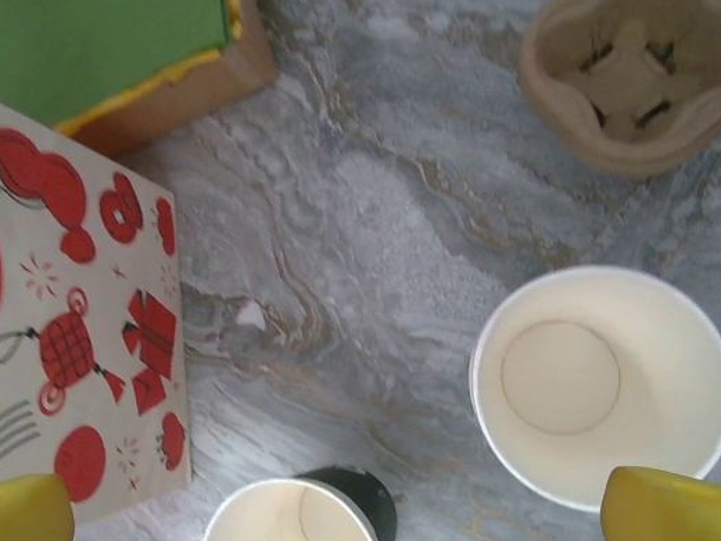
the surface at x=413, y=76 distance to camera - 15 inches
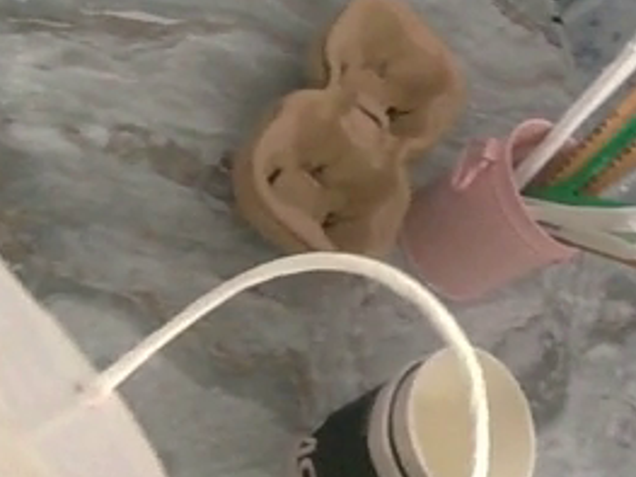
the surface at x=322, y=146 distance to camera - 24 inches
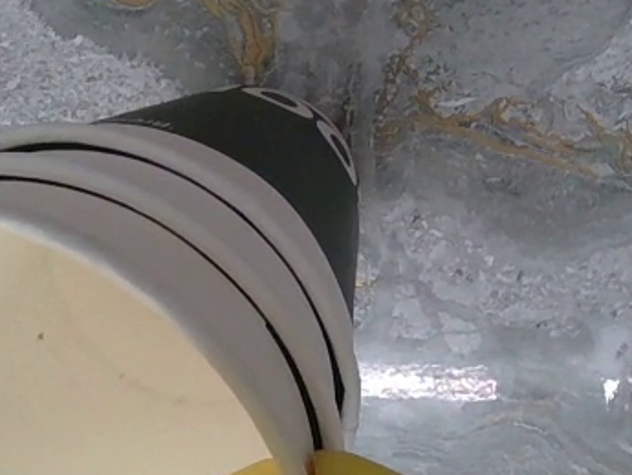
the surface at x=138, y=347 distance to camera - 6 inches
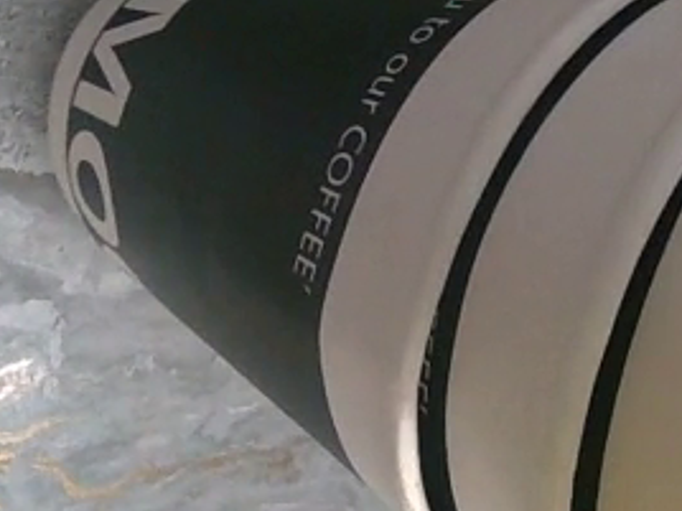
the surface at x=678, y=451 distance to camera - 3 inches
